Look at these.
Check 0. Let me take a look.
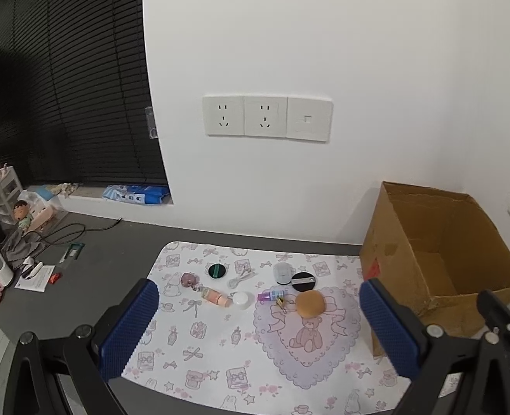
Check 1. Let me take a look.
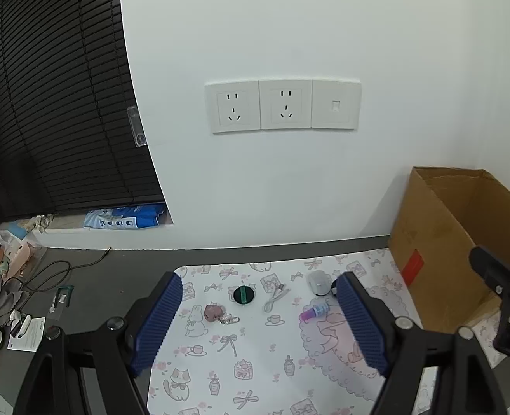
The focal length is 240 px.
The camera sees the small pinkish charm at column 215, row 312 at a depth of seventeen inches.
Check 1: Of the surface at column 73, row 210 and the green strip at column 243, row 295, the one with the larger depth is the surface at column 73, row 210.
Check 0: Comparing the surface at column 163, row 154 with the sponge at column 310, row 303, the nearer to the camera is the sponge at column 310, row 303.
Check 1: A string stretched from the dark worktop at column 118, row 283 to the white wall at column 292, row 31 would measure twenty-five inches.
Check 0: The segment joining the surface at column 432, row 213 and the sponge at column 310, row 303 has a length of fifteen inches.
